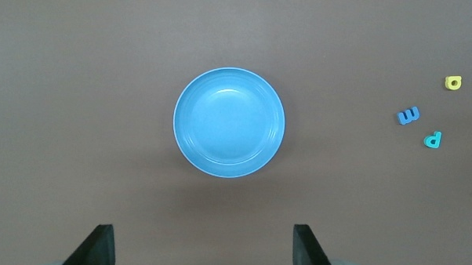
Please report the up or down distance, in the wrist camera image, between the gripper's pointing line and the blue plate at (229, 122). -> up: 1.6 cm
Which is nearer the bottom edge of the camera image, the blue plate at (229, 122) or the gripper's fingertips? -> the gripper's fingertips
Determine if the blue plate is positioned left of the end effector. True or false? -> false
